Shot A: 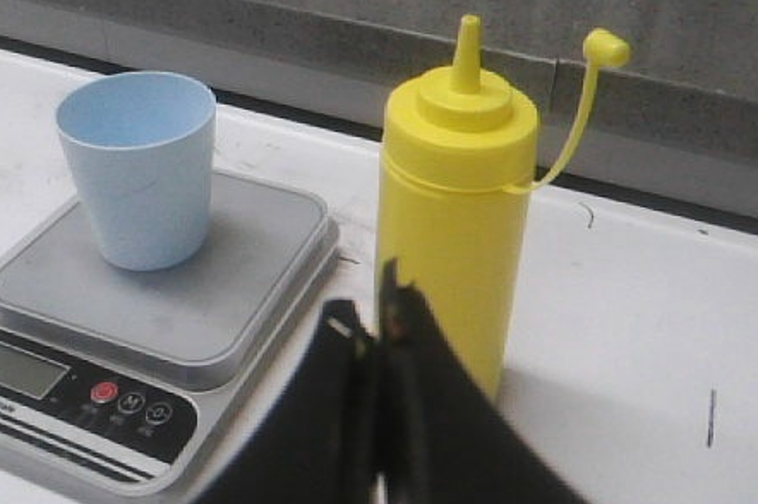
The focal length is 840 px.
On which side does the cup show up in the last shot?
left

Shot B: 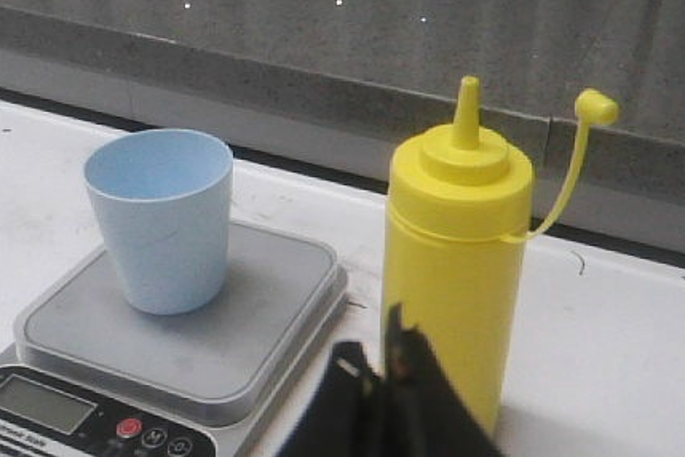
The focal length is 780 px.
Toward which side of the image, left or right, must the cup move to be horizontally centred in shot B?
right

